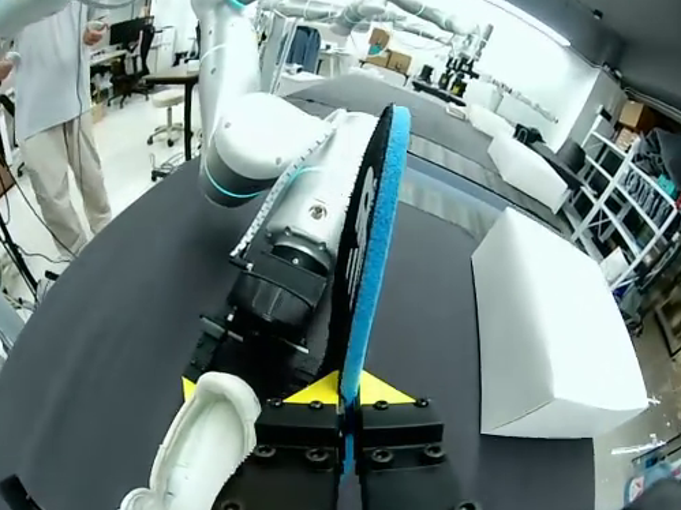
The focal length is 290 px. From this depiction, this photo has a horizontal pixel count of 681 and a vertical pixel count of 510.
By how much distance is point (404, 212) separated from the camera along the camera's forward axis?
62.6cm

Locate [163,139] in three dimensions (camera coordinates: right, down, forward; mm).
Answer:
(-1618, -1063, 2099)

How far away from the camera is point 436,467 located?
2.31 inches

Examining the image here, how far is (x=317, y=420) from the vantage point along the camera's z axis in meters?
0.07

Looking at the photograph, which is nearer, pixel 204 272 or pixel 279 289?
pixel 279 289

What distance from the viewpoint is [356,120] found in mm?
302

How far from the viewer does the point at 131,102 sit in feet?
8.93

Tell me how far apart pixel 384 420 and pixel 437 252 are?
513mm

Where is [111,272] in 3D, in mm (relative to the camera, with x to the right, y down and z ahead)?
(-349, 21, 333)

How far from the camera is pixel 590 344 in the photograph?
0.27m

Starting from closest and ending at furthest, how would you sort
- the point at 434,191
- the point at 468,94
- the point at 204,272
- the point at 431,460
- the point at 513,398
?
the point at 431,460 < the point at 513,398 < the point at 204,272 < the point at 434,191 < the point at 468,94

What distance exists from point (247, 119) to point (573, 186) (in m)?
3.57

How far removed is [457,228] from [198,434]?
641 mm

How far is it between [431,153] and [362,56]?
3.47m

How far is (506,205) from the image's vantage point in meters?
0.93

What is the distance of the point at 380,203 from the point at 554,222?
125.0cm

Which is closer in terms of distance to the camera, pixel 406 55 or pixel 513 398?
pixel 513 398

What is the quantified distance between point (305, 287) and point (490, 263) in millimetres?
391

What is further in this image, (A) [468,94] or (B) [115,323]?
(A) [468,94]

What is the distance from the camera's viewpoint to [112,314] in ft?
0.96

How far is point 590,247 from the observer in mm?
2664

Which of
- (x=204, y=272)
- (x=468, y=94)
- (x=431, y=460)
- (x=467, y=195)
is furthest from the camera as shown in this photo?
(x=468, y=94)

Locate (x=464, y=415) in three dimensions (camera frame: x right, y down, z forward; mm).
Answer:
(167, 217, 318)
